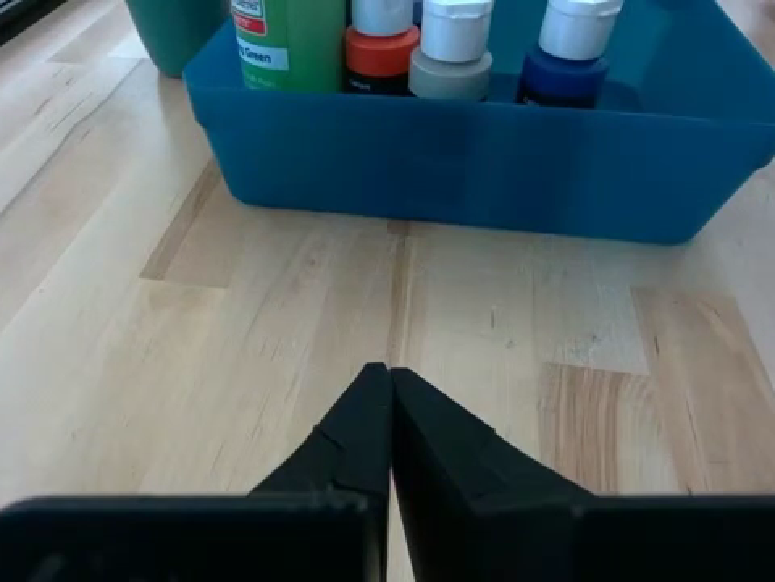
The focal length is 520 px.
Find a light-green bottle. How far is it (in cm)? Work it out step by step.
Location: (289, 41)
Edges: (238, 46), (343, 46)
Apparent size = 343 - 238 = 105 px
Physical size: about 4.6 cm
Distance = focal length * physical size / apparent size = 520 * 4.6 / 105 = 22.8 cm
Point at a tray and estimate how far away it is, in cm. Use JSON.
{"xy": [498, 154], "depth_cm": 22.0}
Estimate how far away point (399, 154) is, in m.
0.229
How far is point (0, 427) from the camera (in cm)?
19.3
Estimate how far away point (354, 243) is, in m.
0.254
